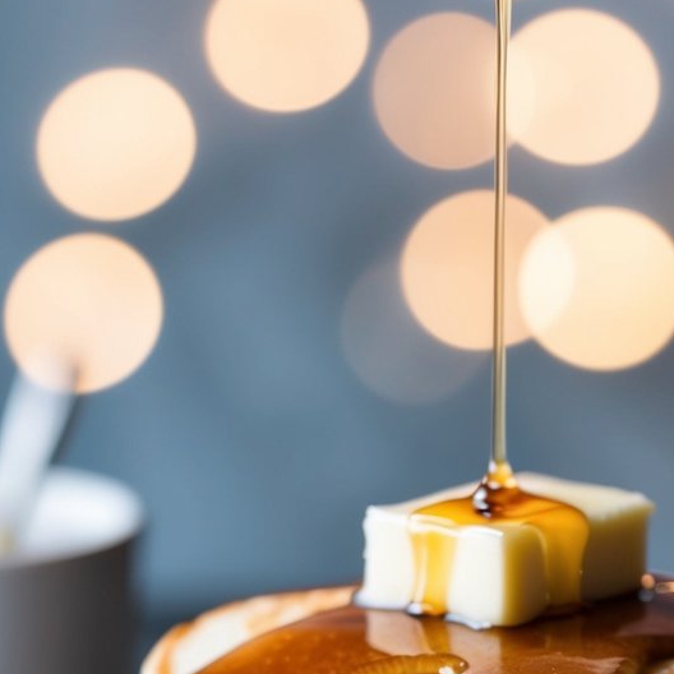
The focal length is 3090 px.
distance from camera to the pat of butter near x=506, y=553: 46 cm
